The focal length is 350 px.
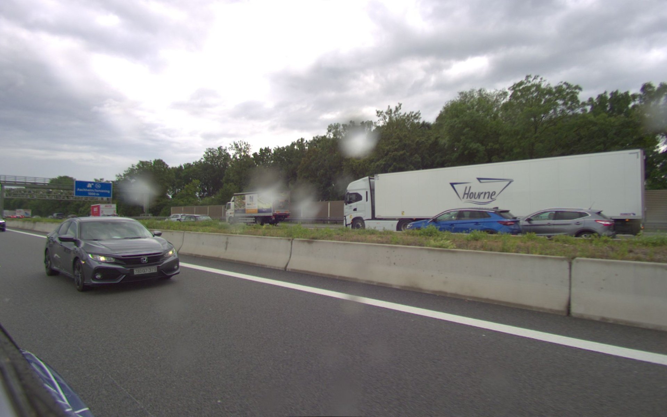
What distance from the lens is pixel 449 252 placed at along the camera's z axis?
244 inches

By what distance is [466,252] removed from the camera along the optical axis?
5990 millimetres

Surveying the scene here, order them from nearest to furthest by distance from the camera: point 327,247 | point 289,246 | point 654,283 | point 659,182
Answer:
point 654,283 → point 327,247 → point 289,246 → point 659,182

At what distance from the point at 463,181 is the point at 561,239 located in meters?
11.5

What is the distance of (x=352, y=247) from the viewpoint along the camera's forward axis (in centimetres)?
765

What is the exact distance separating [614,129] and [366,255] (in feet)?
110

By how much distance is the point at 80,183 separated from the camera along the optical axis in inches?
2939

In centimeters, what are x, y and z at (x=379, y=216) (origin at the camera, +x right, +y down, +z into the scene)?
(342, 60, 2311)

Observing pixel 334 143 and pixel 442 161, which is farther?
pixel 334 143

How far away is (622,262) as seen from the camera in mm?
4647

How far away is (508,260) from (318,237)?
5724mm

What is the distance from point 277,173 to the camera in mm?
73184

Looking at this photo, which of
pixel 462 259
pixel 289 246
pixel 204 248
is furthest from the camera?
pixel 204 248

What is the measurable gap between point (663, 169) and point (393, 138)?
1323 inches

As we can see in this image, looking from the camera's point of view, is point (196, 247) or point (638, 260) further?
point (196, 247)

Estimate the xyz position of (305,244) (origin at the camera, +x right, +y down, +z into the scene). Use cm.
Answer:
(-57, 89, 860)

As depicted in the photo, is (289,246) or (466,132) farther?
(466,132)

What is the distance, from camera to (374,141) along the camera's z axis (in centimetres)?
5212

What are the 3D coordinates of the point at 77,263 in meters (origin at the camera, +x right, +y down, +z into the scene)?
(-6.05, 1.31, 8.37)

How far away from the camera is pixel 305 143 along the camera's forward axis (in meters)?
70.6

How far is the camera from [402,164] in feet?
122

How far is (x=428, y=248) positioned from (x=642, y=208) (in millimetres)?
13846

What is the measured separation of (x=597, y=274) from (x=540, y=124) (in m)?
32.5
